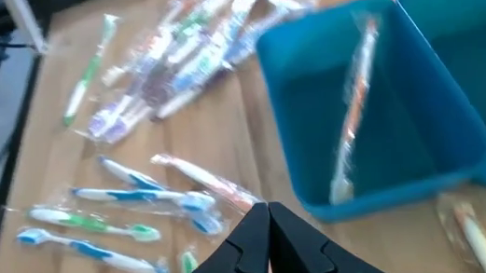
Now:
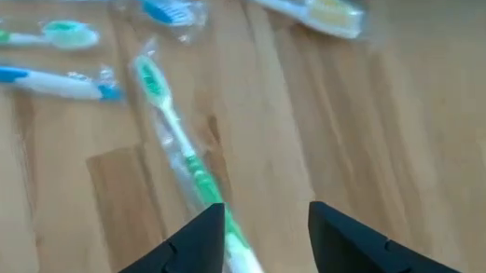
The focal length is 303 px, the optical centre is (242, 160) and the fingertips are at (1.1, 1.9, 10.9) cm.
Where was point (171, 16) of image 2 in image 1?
[207, 228]
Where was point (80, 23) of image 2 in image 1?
[151, 226]
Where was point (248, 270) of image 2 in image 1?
out of view
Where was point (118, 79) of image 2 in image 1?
[169, 267]
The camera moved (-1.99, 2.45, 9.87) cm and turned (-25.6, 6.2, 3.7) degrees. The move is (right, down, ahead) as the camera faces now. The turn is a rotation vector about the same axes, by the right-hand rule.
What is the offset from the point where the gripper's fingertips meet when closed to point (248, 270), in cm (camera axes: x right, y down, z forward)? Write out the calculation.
Match in image 1: out of view, so can't triangulate
Estimated depth ≈ 16.3 cm
Right of the camera = (x − centre x) × depth / focal length = (248 − 242) × 16.3 / 303 = 0.3 cm
Down from the camera = (y − centre y) × depth / focal length = (270 − 160) × 16.3 / 303 = 5.9 cm
From the fingertips = (right, down, depth) − fingertips = (0.3, 5.9, 16.3) − (1.1, 1.9, 10.9) = (-0.8, 4.0, 5.4) cm
Would the fingertips close on that exact spot? no
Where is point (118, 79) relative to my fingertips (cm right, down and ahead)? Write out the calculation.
Match in image 1: (169, 267)
Lens distortion: small
Without the rotation = (169, 267) rotated by (25.6, -6.2, -3.7) degrees = (141, 134)
Shift in y = 134 − 79 = 55 px
Pixels from centre = 134 − 160 = -26 px
Depth = (focal length × move down − pixels from centre × move ahead) / shift = (303 × 2.45 − (-26) × 9.87) / 55 = (742.35 − (-256.62)) / 55 = 998.97 / 55 = 18.2 cm
Right of the camera = (x − centre x) × depth / focal length = (118 − 242) × 18.2 / 303 = -7.4 cm
Down from the camera = (y − centre y) × depth / focal length = (79 − 160) × 18.2 / 303 = -4.9 cm
From the fingertips = (right, down, depth) − fingertips = (-7.4, -4.9, 18.2) − (1.1, 1.9, 10.9) = (-8.5, -6.8, 7.3) cm
Would the fingertips close on that exact spot? no
